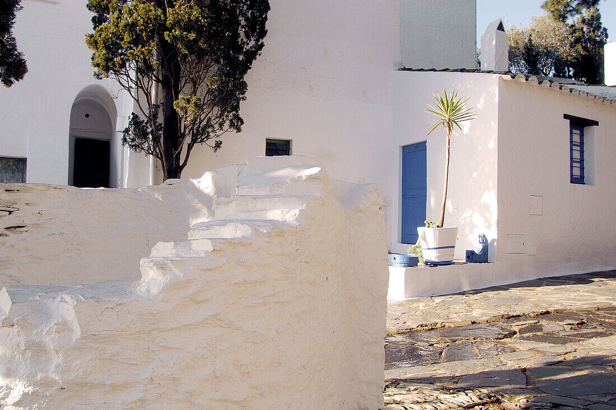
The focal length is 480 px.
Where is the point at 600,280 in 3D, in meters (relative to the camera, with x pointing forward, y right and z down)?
(8.27, 5.00, 1.30)

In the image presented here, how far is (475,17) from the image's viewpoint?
12008 millimetres

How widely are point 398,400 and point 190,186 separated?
2.16m

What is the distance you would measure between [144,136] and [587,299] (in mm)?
7042

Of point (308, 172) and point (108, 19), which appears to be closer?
point (308, 172)

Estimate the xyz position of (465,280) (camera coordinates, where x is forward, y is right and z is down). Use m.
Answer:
(7.65, 2.49, 1.20)

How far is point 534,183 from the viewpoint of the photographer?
8555 mm

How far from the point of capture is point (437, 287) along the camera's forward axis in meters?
7.32

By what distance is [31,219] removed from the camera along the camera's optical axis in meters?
3.44

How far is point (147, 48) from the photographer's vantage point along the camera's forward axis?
23.5 ft

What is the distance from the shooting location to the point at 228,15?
7613 mm

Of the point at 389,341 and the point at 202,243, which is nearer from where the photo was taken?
the point at 202,243

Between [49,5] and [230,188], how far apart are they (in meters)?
8.62

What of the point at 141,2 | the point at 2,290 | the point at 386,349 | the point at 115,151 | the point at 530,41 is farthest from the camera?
the point at 530,41

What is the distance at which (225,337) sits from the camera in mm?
1929

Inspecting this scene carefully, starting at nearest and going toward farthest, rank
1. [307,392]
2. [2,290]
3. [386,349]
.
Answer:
[2,290] → [307,392] → [386,349]

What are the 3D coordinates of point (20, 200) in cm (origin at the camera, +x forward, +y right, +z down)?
(346, -206, -3)

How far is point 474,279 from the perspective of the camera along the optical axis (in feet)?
25.4

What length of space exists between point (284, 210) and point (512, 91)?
7250 mm

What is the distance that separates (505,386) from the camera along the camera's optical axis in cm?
350

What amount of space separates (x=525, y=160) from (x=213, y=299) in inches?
308

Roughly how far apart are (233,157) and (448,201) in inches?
159
